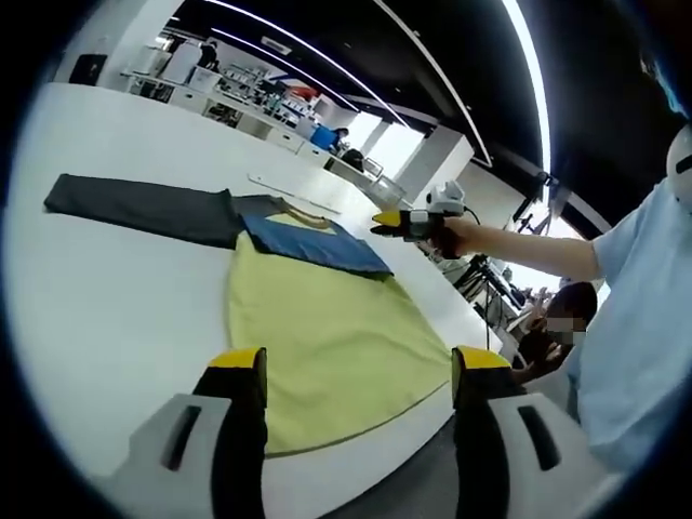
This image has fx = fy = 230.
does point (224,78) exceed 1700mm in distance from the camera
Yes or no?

yes

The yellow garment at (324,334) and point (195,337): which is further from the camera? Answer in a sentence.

The yellow garment at (324,334) is more distant.

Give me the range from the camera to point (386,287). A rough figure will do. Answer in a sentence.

That's 444mm.

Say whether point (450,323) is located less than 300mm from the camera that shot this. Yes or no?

no

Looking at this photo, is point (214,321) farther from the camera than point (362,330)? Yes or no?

no

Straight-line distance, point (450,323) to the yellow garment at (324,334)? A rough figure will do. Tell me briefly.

~367mm

